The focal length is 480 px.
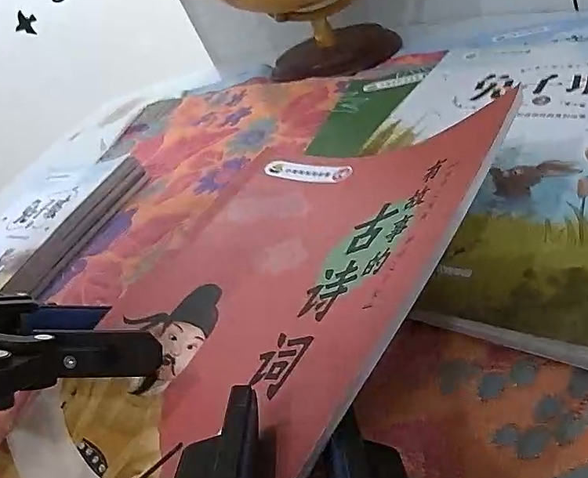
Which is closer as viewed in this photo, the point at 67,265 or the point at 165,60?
the point at 67,265

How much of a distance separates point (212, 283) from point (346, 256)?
0.229ft

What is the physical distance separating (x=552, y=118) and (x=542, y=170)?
0.043m

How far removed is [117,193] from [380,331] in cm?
29.3

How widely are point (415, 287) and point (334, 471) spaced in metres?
0.062

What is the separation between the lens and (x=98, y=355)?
0.170 m

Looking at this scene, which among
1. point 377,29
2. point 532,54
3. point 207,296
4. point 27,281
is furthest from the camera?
point 377,29

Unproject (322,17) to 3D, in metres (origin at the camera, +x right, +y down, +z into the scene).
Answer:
(0.028, -0.217, 0.437)

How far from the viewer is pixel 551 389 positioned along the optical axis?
12.5cm

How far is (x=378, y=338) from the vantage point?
12.7cm

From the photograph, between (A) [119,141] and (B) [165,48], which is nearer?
(A) [119,141]

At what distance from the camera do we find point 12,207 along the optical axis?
440 millimetres

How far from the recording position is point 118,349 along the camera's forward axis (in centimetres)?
17.7

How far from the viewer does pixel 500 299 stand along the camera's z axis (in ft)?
0.473

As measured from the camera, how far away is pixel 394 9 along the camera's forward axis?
49.8 cm

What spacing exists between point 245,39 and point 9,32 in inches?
50.75

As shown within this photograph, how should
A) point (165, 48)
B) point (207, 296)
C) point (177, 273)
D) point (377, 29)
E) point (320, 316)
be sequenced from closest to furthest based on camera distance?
point (320, 316), point (207, 296), point (177, 273), point (377, 29), point (165, 48)

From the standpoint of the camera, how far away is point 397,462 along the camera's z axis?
90 millimetres

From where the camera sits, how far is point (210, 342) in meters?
0.184

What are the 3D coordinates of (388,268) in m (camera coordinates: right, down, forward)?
(0.030, 0.009, 0.152)

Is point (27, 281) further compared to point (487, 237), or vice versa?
point (27, 281)

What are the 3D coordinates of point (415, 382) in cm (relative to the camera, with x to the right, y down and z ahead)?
(3.9, 4.6, 14.8)

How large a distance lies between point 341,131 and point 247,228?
108 millimetres
